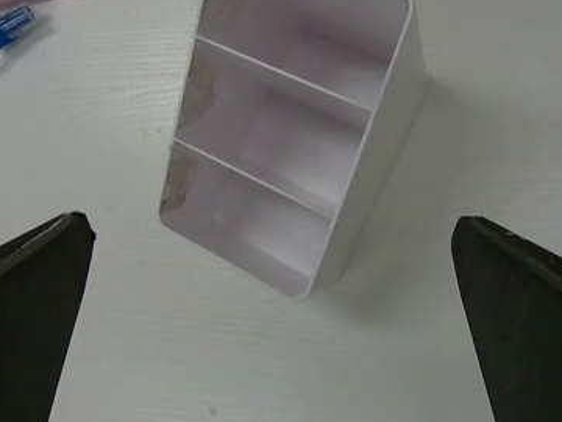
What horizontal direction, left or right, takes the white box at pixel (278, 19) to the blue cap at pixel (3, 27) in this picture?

left

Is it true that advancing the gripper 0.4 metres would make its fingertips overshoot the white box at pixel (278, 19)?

yes

